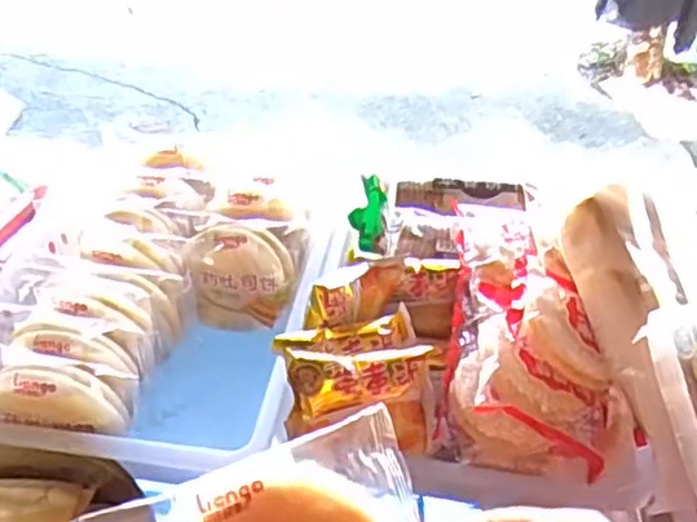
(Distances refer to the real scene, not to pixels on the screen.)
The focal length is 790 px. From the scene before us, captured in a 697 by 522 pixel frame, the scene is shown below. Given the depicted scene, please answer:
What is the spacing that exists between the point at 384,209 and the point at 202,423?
0.740 ft

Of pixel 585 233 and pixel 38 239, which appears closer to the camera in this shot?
pixel 585 233

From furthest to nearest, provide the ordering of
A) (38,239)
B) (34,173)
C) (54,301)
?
1. (34,173)
2. (38,239)
3. (54,301)

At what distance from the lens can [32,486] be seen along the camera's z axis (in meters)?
0.534

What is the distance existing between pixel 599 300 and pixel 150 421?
33.4 centimetres

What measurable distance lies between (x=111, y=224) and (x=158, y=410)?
15.1 centimetres

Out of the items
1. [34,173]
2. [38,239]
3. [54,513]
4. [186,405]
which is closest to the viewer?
[54,513]

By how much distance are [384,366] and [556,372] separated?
104mm

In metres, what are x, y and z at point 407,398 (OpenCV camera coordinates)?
(0.037, 0.086, 0.493)

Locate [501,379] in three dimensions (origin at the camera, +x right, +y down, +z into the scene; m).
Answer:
(0.089, 0.069, 0.464)

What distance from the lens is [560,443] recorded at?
470 millimetres

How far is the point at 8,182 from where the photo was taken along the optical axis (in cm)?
76.9

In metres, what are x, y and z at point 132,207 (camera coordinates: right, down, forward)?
(-0.181, -0.045, 0.665)

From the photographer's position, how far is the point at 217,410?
0.652 m

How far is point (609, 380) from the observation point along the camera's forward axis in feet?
1.548

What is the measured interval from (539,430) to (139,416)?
292 mm

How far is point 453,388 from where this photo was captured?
0.499 meters

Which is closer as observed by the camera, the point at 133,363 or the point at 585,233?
the point at 585,233

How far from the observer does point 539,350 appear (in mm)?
475

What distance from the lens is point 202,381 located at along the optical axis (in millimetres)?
644

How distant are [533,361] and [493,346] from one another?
0.025 metres

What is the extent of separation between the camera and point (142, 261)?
61.6cm

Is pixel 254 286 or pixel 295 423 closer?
pixel 295 423
